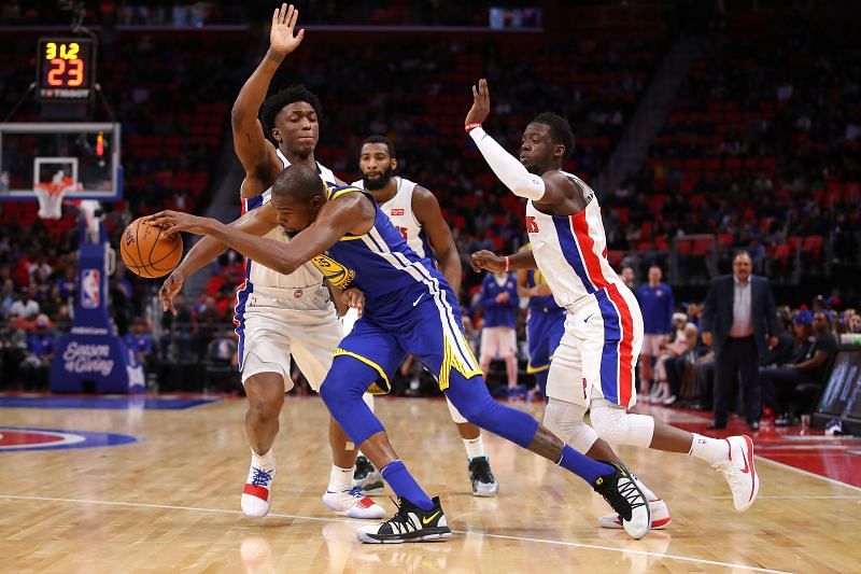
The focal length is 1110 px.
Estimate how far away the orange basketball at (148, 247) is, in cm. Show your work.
Edge pixels: (119, 246), (183, 246)
Physical size ≈ 27.0 cm
Size in the image = 183 − 119 = 64 px
Distance from the camera = focal length × physical size / size in the image = 1110 × 27.0 / 64 = 468.3 cm
